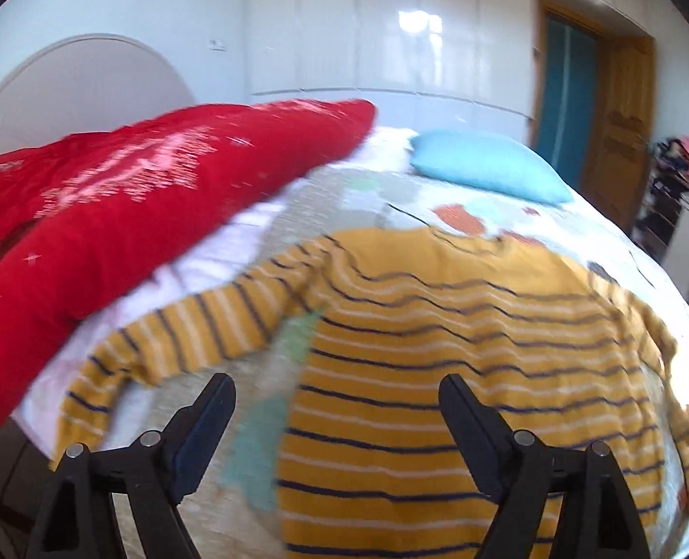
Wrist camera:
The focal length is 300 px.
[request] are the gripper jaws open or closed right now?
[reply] Both grippers are open
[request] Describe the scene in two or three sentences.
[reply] A long-sleeved striped top is laid out on a bed with a patterned cover, with a big bundle of red bedding on the left and a light blue pillow towards the back. Two black grippers reach in from the bottom of the view. Behind the bed are pale wall panels and a wooden door on the right.
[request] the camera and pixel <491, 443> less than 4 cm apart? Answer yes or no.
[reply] no
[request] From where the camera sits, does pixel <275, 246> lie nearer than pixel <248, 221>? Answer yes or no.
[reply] yes
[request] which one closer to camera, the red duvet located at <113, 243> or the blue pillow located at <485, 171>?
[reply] the red duvet
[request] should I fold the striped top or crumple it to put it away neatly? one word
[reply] Fold
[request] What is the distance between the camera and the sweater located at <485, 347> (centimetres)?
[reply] roughly 25.4 cm
